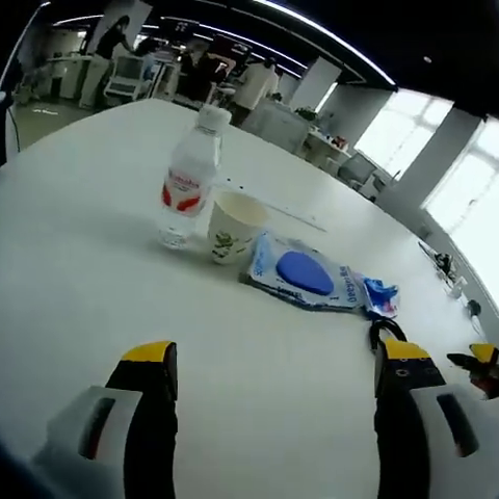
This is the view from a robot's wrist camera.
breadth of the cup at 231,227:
60 millimetres
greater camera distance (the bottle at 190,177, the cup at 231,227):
the cup
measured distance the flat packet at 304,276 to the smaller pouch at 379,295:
183 millimetres
